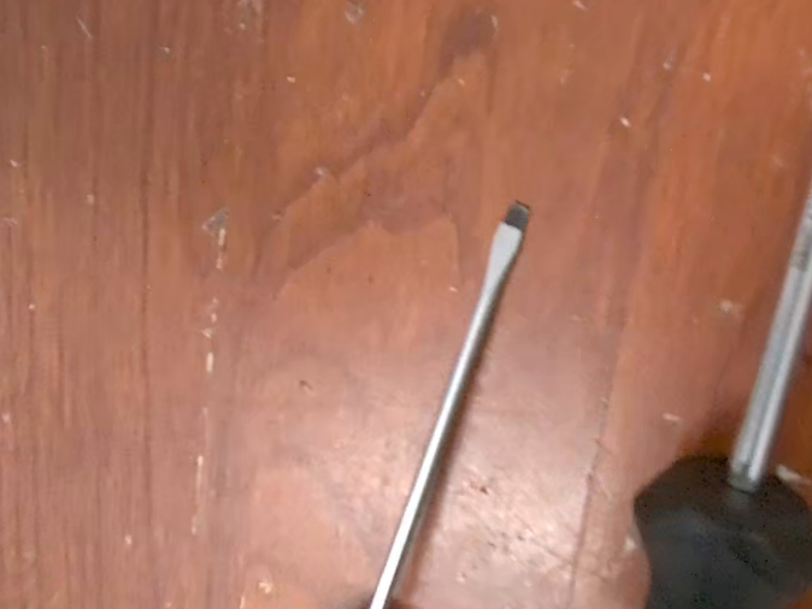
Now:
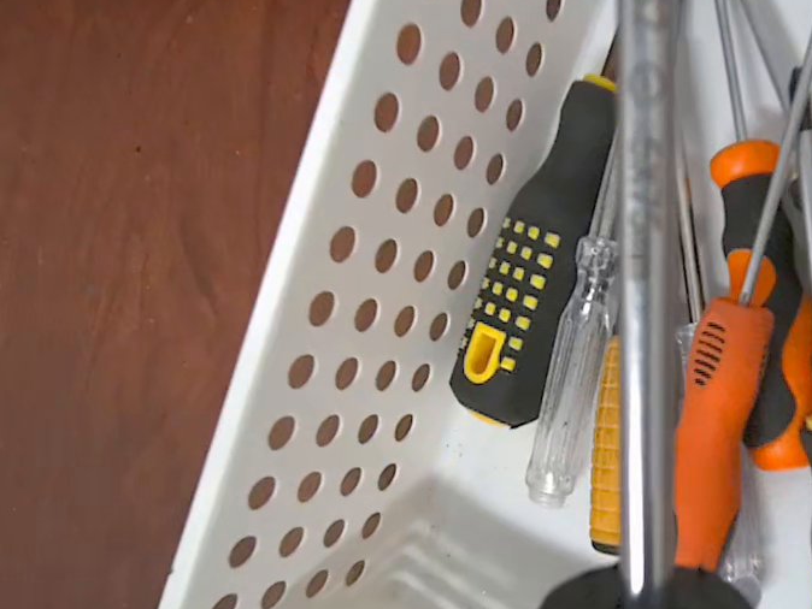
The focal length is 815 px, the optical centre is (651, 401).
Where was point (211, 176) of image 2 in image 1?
out of view
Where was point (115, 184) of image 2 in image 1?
out of view
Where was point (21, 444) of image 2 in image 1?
out of view
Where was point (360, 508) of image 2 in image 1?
out of view
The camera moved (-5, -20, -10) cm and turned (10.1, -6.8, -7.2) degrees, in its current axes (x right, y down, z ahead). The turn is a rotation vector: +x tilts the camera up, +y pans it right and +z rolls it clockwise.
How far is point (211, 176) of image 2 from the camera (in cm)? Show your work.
Same point in image 1: out of view, so can't triangulate
Estimated depth: about 28.8 cm
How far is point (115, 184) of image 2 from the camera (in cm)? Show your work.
Same point in image 1: out of view, so can't triangulate
Estimated depth: about 30.4 cm
